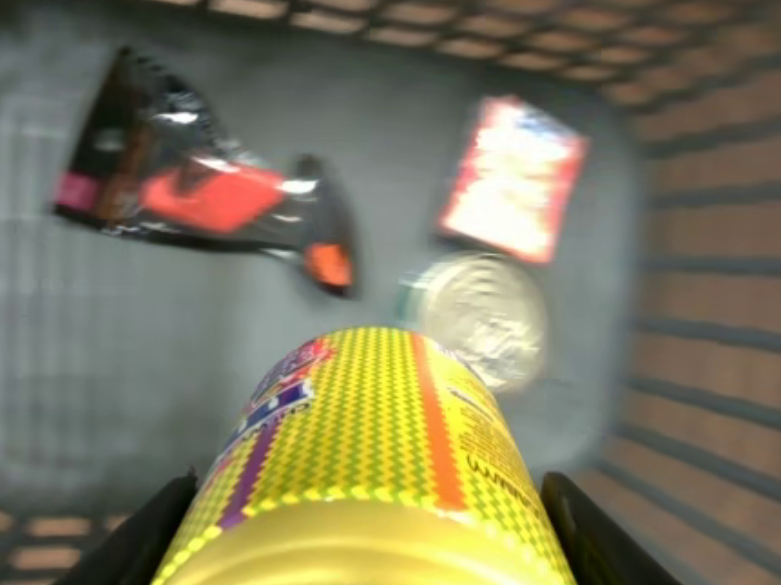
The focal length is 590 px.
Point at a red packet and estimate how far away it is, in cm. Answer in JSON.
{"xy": [520, 163], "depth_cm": 29.3}
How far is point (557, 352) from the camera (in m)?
0.345
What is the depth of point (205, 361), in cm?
28.7
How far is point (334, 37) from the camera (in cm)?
28.5
